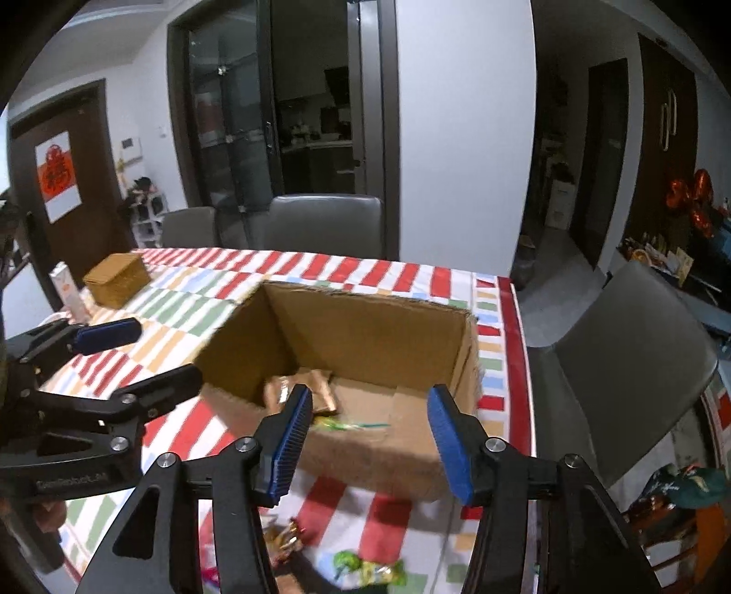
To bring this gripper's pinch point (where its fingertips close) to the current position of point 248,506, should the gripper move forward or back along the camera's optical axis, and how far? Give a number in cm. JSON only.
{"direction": "back", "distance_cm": 7.5}

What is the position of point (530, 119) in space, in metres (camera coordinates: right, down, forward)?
(0.668, -0.814, 0.820)

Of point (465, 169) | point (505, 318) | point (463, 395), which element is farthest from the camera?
point (465, 169)

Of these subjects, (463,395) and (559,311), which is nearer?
(463,395)

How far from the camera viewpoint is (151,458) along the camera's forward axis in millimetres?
263

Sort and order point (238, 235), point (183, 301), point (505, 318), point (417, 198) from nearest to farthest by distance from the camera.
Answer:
point (505, 318)
point (183, 301)
point (417, 198)
point (238, 235)

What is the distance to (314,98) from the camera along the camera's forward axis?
2.80 m

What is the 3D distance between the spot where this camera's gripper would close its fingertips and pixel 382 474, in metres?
0.10

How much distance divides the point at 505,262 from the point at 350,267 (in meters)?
1.00

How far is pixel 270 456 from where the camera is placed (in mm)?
74

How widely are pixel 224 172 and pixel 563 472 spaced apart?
2.06 meters

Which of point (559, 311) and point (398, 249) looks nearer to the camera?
point (398, 249)

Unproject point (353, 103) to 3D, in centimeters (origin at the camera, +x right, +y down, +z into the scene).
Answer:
(-8.9, -114.3, 120.5)

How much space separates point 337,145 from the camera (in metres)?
2.88

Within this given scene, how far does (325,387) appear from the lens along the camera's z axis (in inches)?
13.26

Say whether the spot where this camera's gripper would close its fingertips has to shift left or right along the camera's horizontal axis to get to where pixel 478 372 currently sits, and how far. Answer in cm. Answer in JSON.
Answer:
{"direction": "right", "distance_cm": 7.8}

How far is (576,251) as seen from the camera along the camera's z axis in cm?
228.4

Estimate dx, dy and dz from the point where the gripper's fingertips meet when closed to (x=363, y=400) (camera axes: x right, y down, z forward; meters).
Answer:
(-0.009, 0.070, 0.215)

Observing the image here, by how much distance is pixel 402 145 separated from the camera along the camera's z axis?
1.08 meters

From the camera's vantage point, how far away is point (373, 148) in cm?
127.4

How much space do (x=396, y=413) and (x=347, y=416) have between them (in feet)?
0.19

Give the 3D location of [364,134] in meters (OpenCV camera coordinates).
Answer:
(-0.027, -0.965, 1.288)

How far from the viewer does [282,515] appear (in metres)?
0.23

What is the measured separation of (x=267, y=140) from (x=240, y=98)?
14.65 inches

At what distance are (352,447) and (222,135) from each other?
195.5 cm

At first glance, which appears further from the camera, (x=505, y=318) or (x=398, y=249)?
(x=398, y=249)

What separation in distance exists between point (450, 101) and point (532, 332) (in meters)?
1.30
